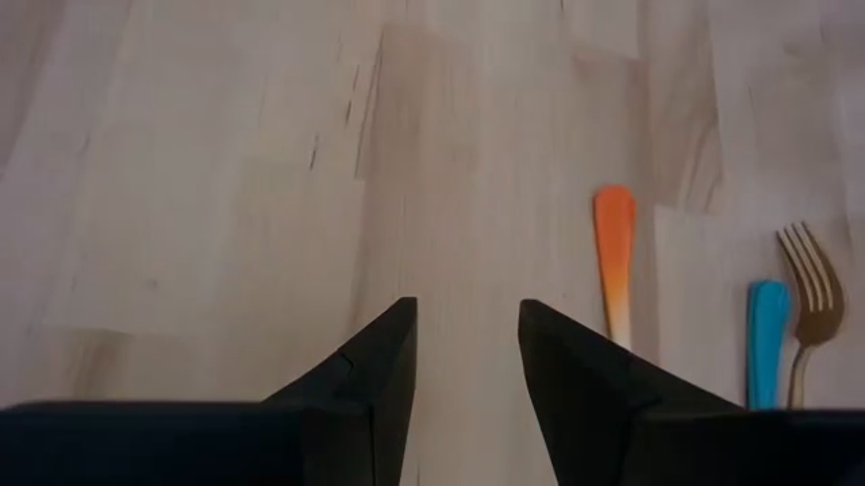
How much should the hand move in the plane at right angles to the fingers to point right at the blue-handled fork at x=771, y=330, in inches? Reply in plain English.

Needs 6.3 inches to the right and 2.3 inches down to point at the blue-handled fork at x=771, y=330.

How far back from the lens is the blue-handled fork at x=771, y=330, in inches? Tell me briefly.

8.6 inches, roughly.

